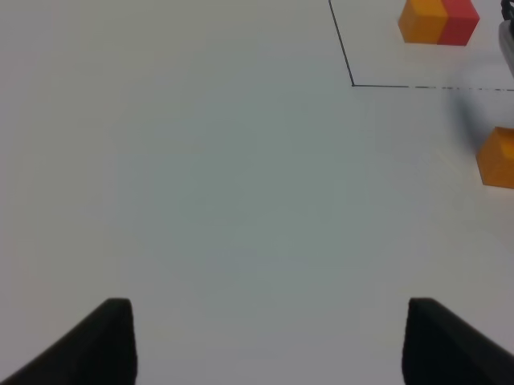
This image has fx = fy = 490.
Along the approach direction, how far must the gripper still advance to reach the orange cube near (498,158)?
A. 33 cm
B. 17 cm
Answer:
A
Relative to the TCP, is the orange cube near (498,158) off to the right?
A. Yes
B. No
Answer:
A
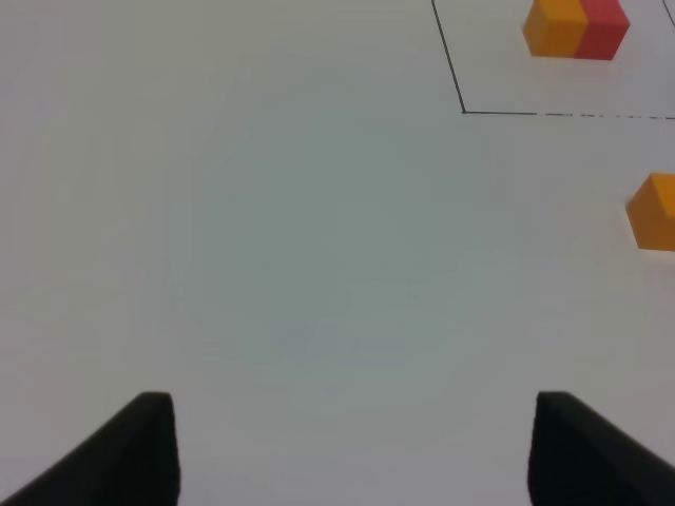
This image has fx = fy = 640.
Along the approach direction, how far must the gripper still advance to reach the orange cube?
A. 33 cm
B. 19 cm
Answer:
A
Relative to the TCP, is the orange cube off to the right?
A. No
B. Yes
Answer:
B
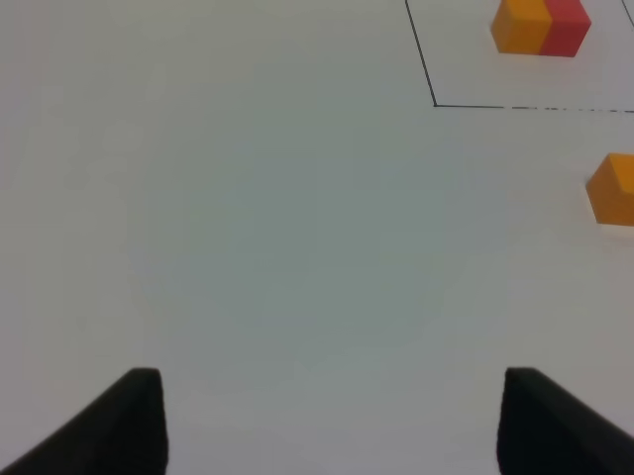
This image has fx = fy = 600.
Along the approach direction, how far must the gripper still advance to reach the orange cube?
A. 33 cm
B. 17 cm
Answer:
A
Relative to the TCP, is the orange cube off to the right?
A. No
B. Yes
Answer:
B
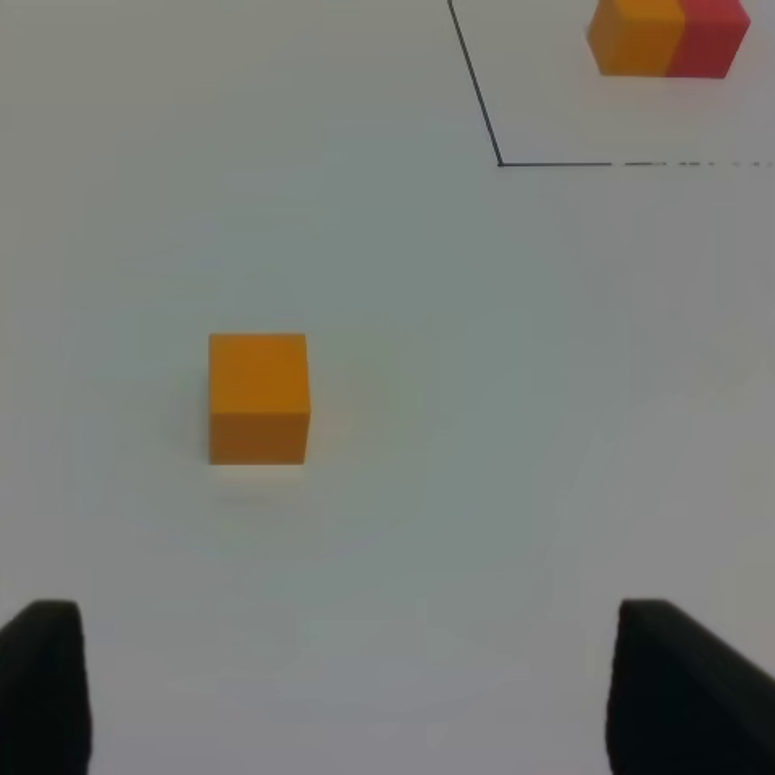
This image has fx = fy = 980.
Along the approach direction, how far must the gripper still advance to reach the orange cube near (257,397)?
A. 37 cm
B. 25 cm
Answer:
B
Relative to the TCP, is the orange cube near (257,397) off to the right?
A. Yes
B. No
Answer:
B
